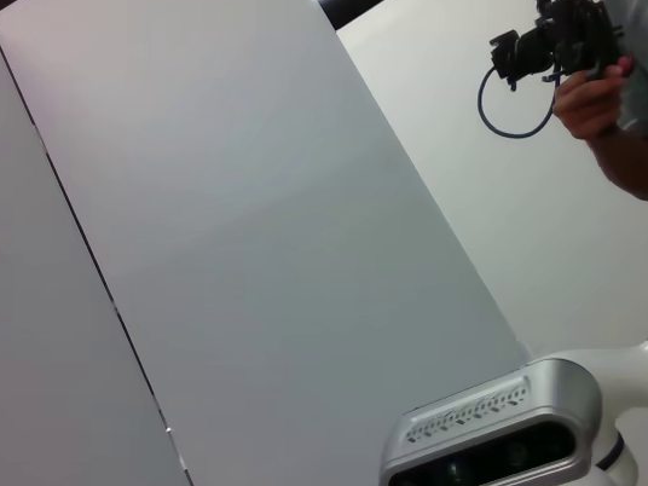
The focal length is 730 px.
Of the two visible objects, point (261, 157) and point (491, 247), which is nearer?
point (261, 157)

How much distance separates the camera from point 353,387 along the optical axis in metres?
0.82

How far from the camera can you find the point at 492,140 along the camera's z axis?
2862 mm

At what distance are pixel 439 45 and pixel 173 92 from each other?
7.767ft

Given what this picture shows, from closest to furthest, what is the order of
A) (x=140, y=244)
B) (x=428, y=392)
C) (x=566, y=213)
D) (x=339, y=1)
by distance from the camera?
1. (x=428, y=392)
2. (x=140, y=244)
3. (x=566, y=213)
4. (x=339, y=1)

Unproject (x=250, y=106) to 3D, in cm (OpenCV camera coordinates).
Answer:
(-9.0, -16.8, 90.8)

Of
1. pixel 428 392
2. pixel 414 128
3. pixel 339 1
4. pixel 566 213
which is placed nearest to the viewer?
pixel 428 392

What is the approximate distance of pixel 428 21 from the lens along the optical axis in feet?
10.40

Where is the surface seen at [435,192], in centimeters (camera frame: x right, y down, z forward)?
(44.3, -19.9, 292.9)

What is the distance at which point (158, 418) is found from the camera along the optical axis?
859 millimetres

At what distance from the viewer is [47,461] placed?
0.67 meters

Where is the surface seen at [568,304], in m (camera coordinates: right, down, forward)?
(0.846, 0.212, 2.574)

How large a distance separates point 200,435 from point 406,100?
96.37 inches

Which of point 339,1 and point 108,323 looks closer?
point 108,323

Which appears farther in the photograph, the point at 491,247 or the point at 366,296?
the point at 491,247

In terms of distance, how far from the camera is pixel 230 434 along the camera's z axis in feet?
2.77

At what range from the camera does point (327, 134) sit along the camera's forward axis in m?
0.88

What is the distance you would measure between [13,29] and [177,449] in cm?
60.4

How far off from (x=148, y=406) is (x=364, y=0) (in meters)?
3.76

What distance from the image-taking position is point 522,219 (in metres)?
2.71

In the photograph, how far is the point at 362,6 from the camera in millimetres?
4244

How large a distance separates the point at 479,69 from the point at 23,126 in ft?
7.69

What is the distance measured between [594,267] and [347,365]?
6.327 feet
